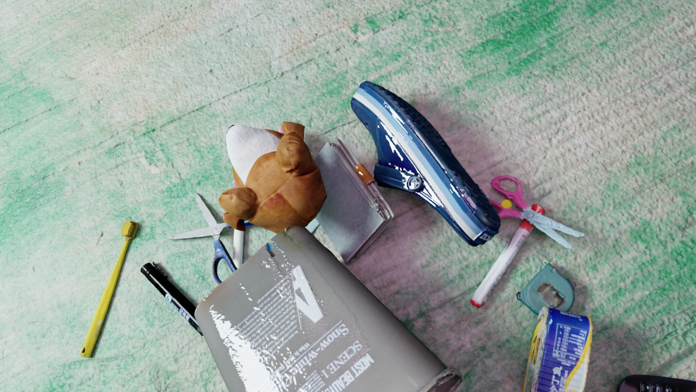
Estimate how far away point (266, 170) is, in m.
0.54
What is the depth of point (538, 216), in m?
0.59
